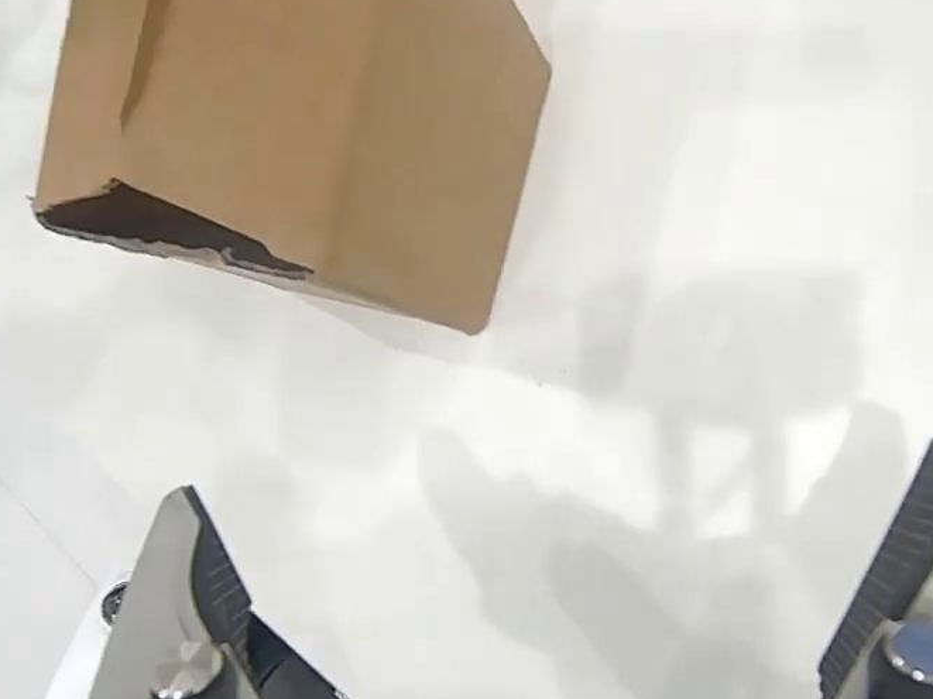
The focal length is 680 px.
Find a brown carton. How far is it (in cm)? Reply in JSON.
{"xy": [301, 82], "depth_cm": 11.9}
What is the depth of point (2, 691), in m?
1.218
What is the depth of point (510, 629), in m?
0.200
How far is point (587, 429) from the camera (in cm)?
19.1
